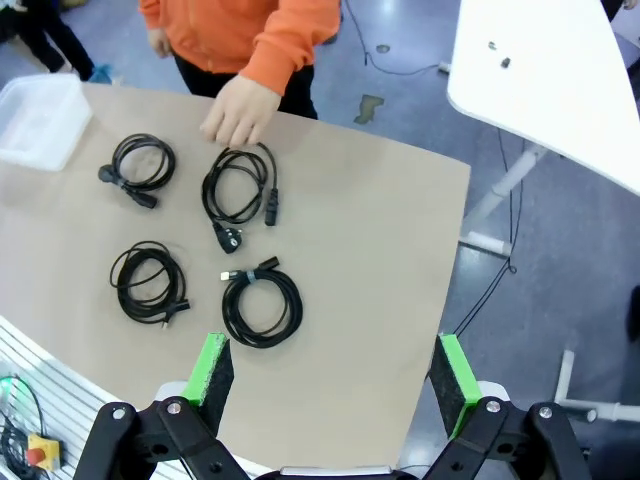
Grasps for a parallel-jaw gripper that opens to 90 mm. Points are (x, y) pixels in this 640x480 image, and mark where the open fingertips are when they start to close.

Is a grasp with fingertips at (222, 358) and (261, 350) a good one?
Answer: No

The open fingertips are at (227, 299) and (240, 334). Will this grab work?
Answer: No

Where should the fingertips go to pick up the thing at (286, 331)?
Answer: [[273, 292], [291, 269]]

